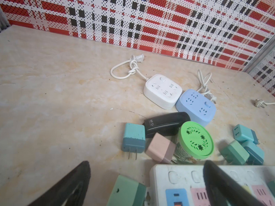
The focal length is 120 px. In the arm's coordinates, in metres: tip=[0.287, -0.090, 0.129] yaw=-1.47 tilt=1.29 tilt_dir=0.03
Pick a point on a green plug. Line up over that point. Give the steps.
Green plug: pixel (125, 192)
Going straight down, the gripper lands at: (128, 194)
Gap right in the image ≈ -0.004 m
Gap up in the image ≈ 0.001 m
Image right, in the arm's axes = (cos(yaw), sin(yaw)) = (cos(-1.47), sin(-1.47)) = (0.101, -0.995)
Image up, in the arm's axes = (-sin(yaw), cos(yaw)) = (0.995, 0.101)
Move = gap right * image right + gap up * image up = -0.004 * (0.101, -0.995) + 0.001 * (0.995, 0.101) = (0.001, 0.004) m
Goal = tip + move = (0.287, -0.090) + (0.001, 0.004) = (0.288, -0.086) m
Length of the move = sqrt(0.001^2 + 0.004^2) = 0.004 m
Lined up to begin with (within 0.02 m)? 0.004 < 0.02, so yes
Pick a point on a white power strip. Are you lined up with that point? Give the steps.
White power strip: pixel (180, 176)
Going straight down, the gripper lands at: (128, 194)
Gap right in the image ≈ 0.082 m
Gap up in the image ≈ 0.024 m
Image right, in the arm's axes = (cos(yaw), sin(yaw)) = (cos(-1.47), sin(-1.47)) = (0.101, -0.995)
Image up, in the arm's axes = (-sin(yaw), cos(yaw)) = (0.995, 0.101)
Move = gap right * image right + gap up * image up = 0.082 * (0.101, -0.995) + 0.024 * (0.995, 0.101) = (0.032, -0.079) m
Goal = tip + move = (0.287, -0.090) + (0.032, -0.079) = (0.319, -0.169) m
Length of the move = sqrt(0.032^2 + (-0.079)^2) = 0.085 m
Lined up (within 0.02 m)? 0.085 >= 0.02, so no
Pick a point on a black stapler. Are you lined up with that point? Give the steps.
Black stapler: pixel (164, 123)
Going straight down, the gripper lands at: (128, 194)
Gap right in the image ≈ 0.061 m
Gap up in the image ≈ 0.109 m
Image right, in the arm's axes = (cos(yaw), sin(yaw)) = (cos(-1.47), sin(-1.47)) = (0.101, -0.995)
Image up, in the arm's axes = (-sin(yaw), cos(yaw)) = (0.995, 0.101)
Move = gap right * image right + gap up * image up = 0.061 * (0.101, -0.995) + 0.109 * (0.995, 0.101) = (0.115, -0.050) m
Goal = tip + move = (0.287, -0.090) + (0.115, -0.050) = (0.402, -0.140) m
Length of the move = sqrt(0.115^2 + (-0.050)^2) = 0.125 m
Lined up (within 0.02 m)? 0.125 >= 0.02, so no
